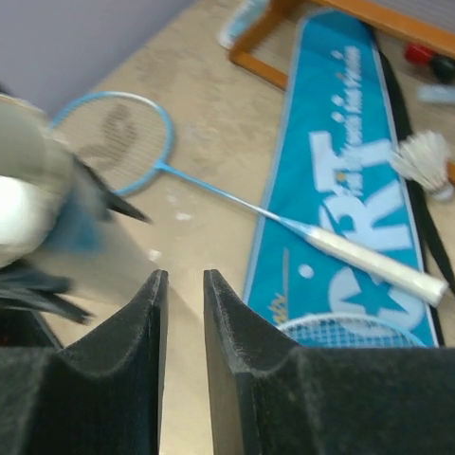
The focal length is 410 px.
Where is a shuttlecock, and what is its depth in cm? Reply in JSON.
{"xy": [420, 156], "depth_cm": 50.1}
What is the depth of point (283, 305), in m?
0.510
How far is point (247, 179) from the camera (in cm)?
60.4
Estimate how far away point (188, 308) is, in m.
0.550
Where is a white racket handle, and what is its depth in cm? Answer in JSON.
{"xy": [426, 286], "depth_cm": 45.5}
